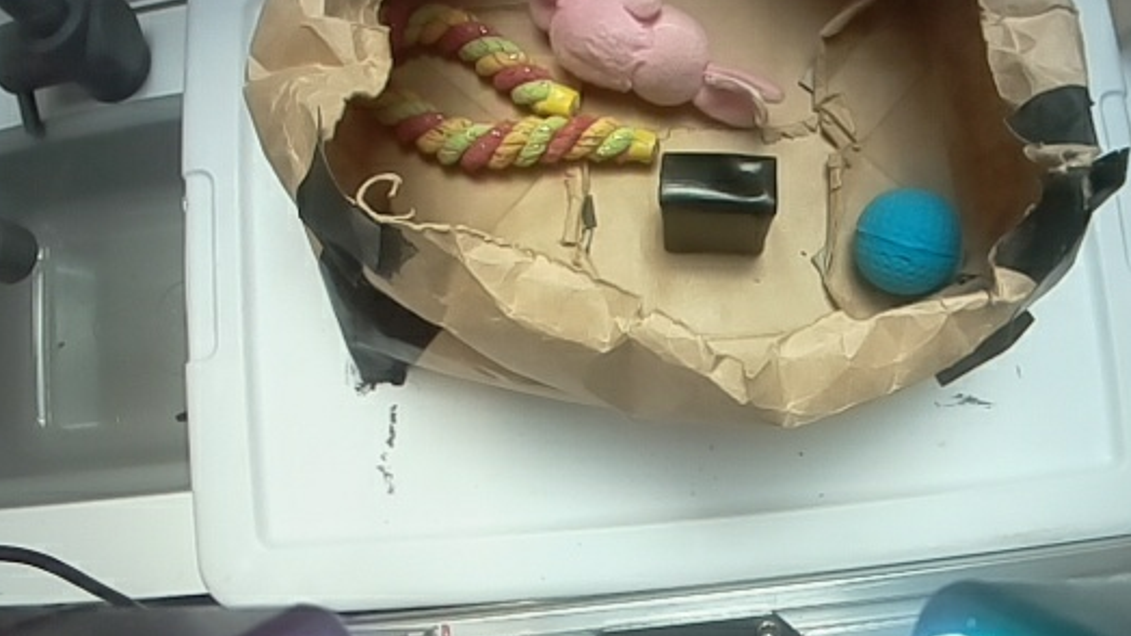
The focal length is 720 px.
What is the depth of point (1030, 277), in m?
0.191
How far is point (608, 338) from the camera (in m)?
0.191
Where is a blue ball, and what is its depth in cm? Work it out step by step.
Location: (907, 245)
Opposite edges: (855, 242), (961, 242)
Size in pixels = 961 - 855 = 106 px
Actual size ~ 3.8 cm
Distance from the camera = focal length * actual size / size in pixels = 720 * 3.8 / 106 = 25.8 cm
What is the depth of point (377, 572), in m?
0.287
